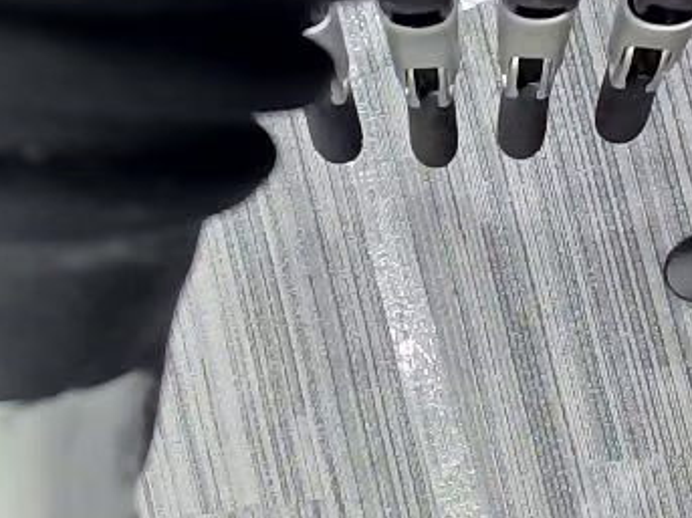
How much farther than the spot at (481, 242) is the spot at (216, 400) from the camera? A rough figure will do. Reply in plain English.

15 centimetres farther.

Find the depth of the spot at (565, 222). A rough figure will do. Reply in plain English.

About 56 centimetres from the camera.

Is the camera more than 100 centimetres away from the spot at (670, 452)?

nope

Depth reading at the spot at (493, 293)? A rough figure will do. Reply in plain English.

59 centimetres, roughly.

the depth at the spot at (142, 212)? A rough figure will do. Reply in plain English.

6 centimetres or so.

From where this photo was taken, how far away is the spot at (132, 428)? A rough figure will do. Reply in plain English.

Maybe 7 centimetres.

How far apart are the spot at (142, 212) and the spot at (565, 222) in real space, point to point? A rough figure will do. Reply in plain English.

Approximately 55 centimetres.

How much is the distance from the spot at (481, 242) to the spot at (216, 400)? A rough figure will do. Reply in plain English.

Somewhere around 37 centimetres.

